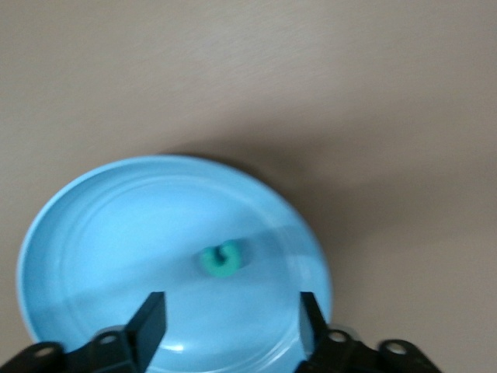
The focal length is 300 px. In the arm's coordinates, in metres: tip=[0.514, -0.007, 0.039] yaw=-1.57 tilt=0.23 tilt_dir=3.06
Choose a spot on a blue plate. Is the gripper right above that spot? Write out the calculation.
Blue plate: at (133, 229)
Spot straight below the gripper: (236, 265)
Gap right in the picture: about -0.067 m
Gap up in the picture: about 0.025 m
Picture right, in the arm's axes = (cos(yaw), sin(yaw)) = (cos(-1.57), sin(-1.57)) = (0.001, -1.000)
Picture up, in the arm's axes = (-sin(yaw), cos(yaw)) = (1.000, 0.001)
Move = gap right * picture right + gap up * picture up = -0.067 * (0.001, -1.000) + 0.025 * (1.000, 0.001) = (0.025, 0.067) m
Goal = tip + move = (0.514, -0.007) + (0.025, 0.067) = (0.539, 0.060) m
Length of the move = sqrt(0.025^2 + 0.067^2) = 0.072 m
Lined up (within 0.02 m)? 0.072 >= 0.02, so no
